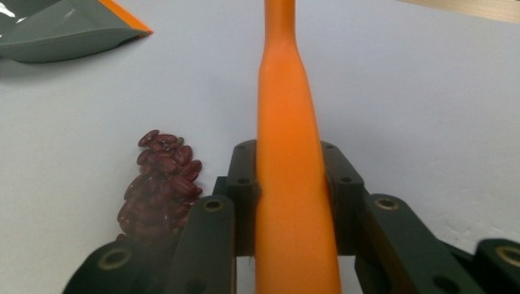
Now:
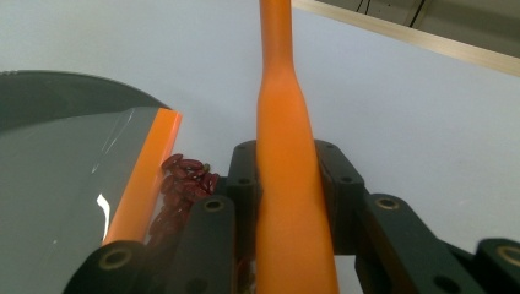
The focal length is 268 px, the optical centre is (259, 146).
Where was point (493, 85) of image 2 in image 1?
[500, 37]
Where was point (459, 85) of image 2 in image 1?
[457, 42]
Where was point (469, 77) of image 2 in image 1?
[471, 32]
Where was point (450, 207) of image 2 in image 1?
[419, 168]
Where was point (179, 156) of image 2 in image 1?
[156, 131]
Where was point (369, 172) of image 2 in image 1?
[338, 137]
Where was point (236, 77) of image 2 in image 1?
[218, 56]
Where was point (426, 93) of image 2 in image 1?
[416, 54]
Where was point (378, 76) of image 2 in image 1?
[365, 41]
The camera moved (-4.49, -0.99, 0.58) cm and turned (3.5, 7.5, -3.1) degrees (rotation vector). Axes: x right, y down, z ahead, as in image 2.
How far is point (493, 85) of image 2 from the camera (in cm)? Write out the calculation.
Same point in image 1: (500, 37)
Lens distortion: small
With the camera's turn undone = (500, 37) rotated by (-3.5, -7.5, 3.1) degrees = (443, 76)
Shift in x = 443 - 493 = -50 px
Pixels from centre = 443 - 259 = 184 px
Depth = (focal length * move right - pixels from centre * move ahead) / shift = (268 * (-4.49) - 184 * 0.58) / (-50) = (-1203.32 - 106.72) / (-50) = -1310.04 / (-50) = 26.2 cm
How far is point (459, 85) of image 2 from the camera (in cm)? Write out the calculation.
Same point in image 1: (457, 42)
Lens distortion: small
With the camera's turn undone = (457, 42) rotated by (-3.5, -7.5, 3.1) degrees = (408, 77)
Shift in x = 408 - 459 = -51 px
Pixels from centre = 408 - 259 = 149 px
Depth = (focal length * move right - pixels from centre * move ahead) / shift = (268 * (-4.49) - 149 * 0.58) / (-51) = (-1203.32 - 86.42) / (-51) = -1289.74 / (-51) = 25.3 cm
